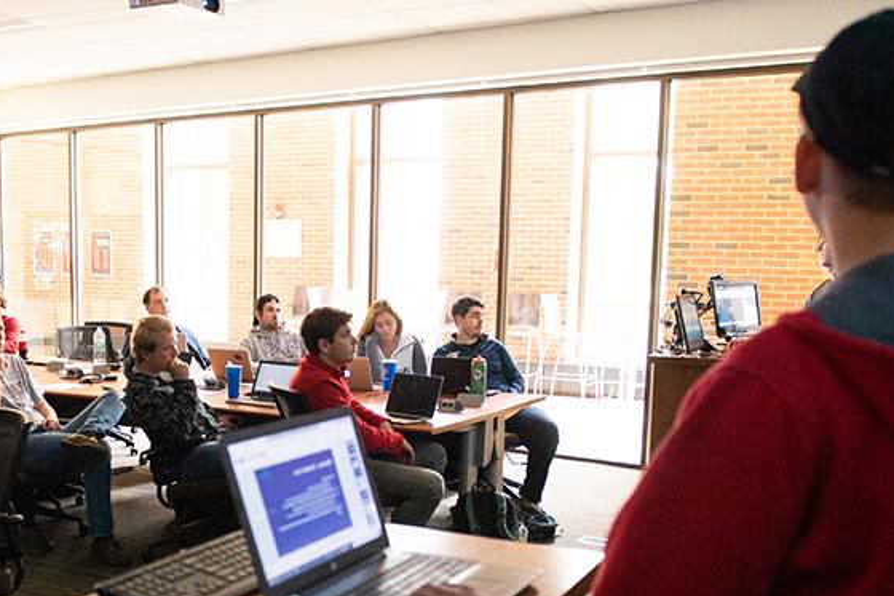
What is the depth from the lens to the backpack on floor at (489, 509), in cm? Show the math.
Edges: (450, 515), (525, 525)
Physical size across the view: about 34.5 cm
Apparent size = sqrt((525 - 450)^2 + (525 - 515)^2) = 76 px
Focal length: about 970 px
Depth = focal length * physical size / apparent size = 970 * 34.5 / 76 = 440.3 cm
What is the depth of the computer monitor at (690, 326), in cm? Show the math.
Edges: (682, 292), (700, 353)
Physical size across the view: about 40.2 cm
Apparent size = sqrt((700 - 682)^2 + (353 - 292)^2) = 64 px
Depth = focal length * physical size / apparent size = 970 * 40.2 / 64 = 609.3 cm
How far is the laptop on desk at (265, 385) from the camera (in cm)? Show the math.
Edges: (240, 400), (297, 363)
Physical size across the view: about 38.0 cm
Apparent size = sqrt((297 - 240)^2 + (400 - 363)^2) = 68 px
Depth = focal length * physical size / apparent size = 970 * 38.0 / 68 = 542.1 cm
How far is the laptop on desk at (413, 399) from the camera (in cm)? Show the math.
Edges: (387, 394), (440, 394)
Physical size across the view: about 26.0 cm
Apparent size = 440 - 387 = 53 px
Depth = focal length * physical size / apparent size = 970 * 26.0 / 53 = 475.8 cm
